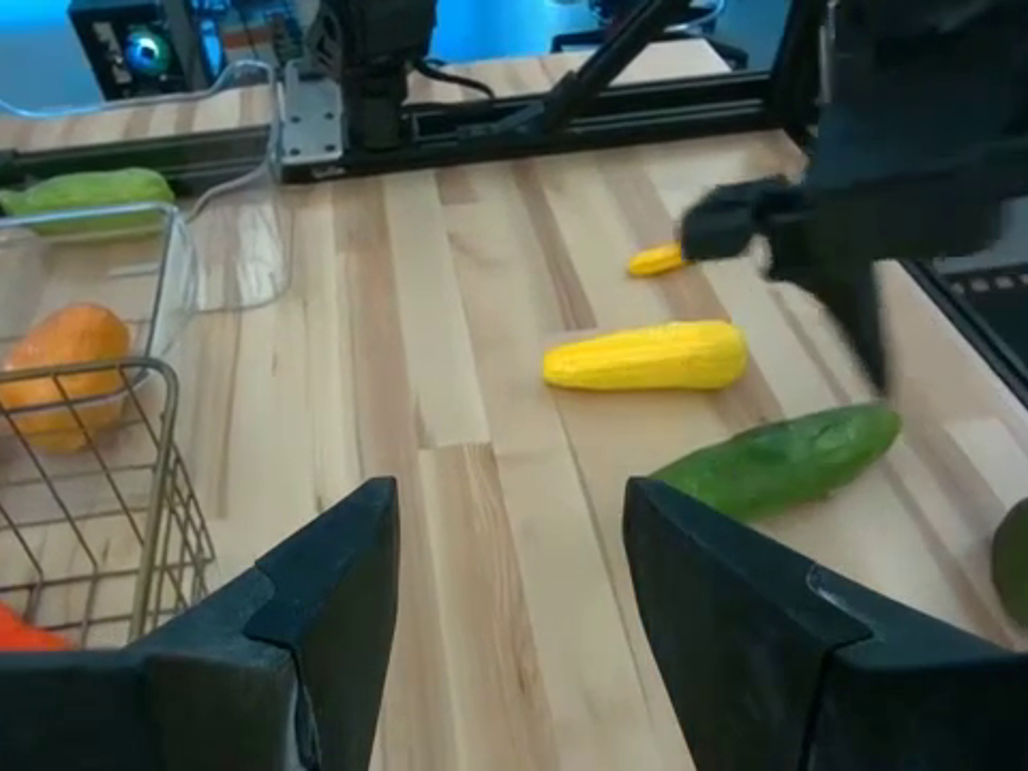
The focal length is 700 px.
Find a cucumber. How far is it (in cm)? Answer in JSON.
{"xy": [769, 459], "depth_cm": 35.5}
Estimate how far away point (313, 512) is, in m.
0.388
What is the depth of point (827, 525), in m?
0.367
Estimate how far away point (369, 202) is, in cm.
57.9
